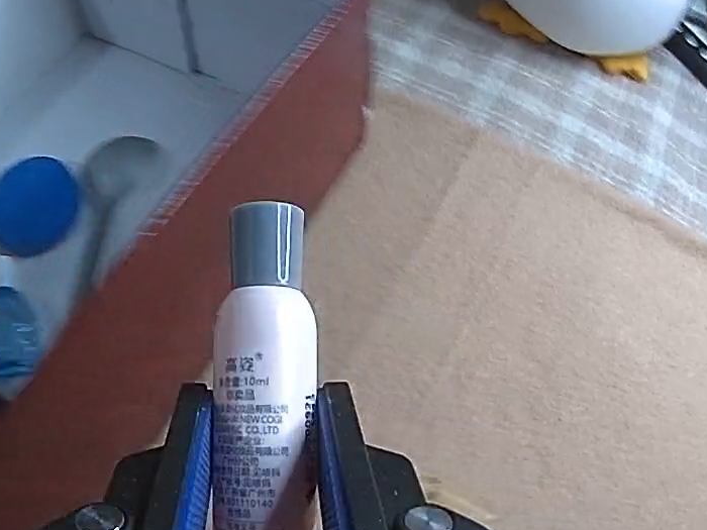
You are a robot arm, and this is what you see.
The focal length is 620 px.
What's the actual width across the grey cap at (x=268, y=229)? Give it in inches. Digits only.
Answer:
0.6
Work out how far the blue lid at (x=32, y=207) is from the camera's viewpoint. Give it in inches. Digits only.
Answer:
10.9
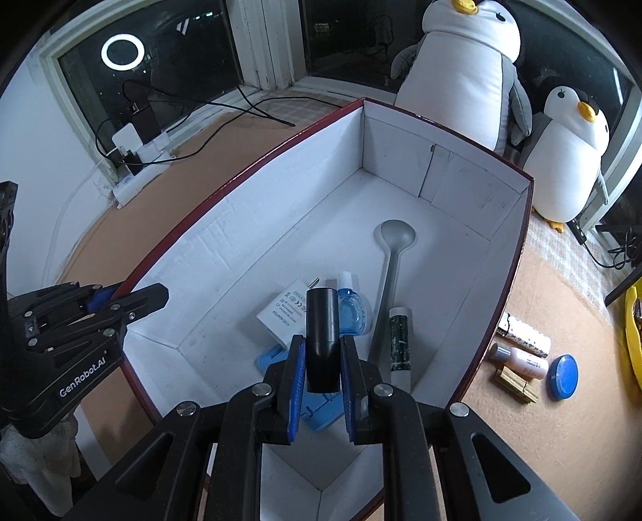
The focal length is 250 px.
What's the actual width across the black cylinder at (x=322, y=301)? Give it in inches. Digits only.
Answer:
0.6
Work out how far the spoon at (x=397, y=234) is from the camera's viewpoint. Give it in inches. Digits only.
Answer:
9.2
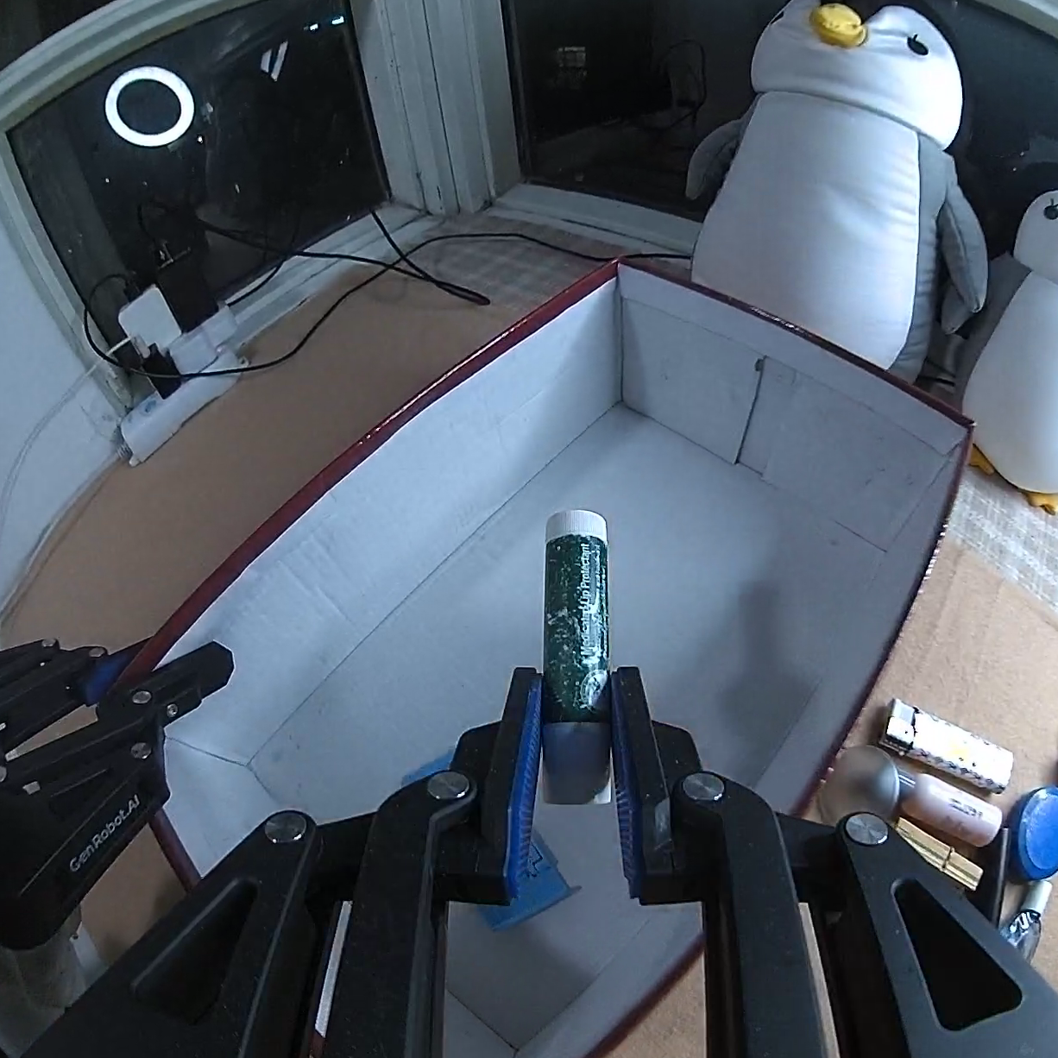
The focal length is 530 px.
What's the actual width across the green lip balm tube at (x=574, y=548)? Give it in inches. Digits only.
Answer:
0.6
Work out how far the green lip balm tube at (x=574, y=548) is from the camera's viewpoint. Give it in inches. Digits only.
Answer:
5.0
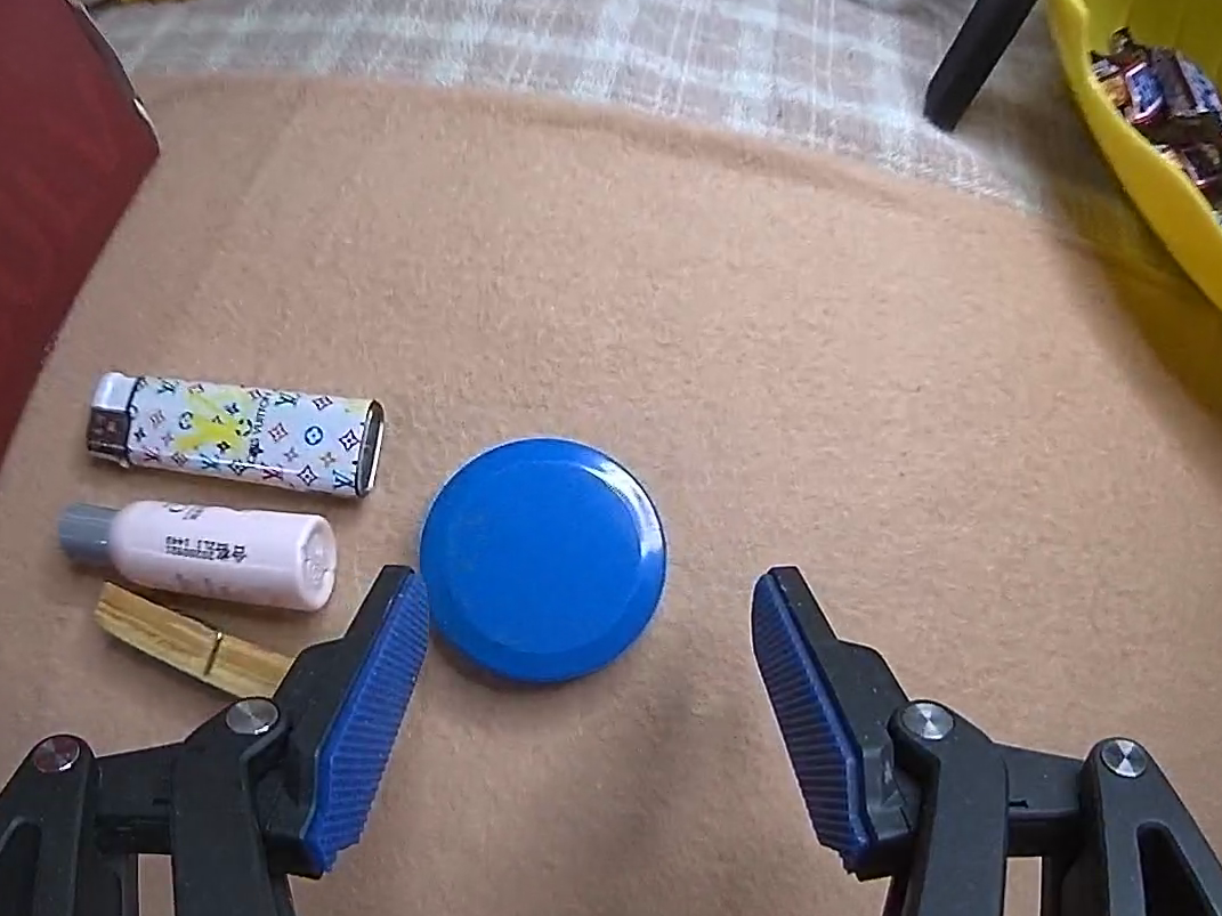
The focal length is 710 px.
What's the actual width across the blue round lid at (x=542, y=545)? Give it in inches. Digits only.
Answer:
1.9
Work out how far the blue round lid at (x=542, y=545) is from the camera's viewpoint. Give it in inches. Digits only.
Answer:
5.3
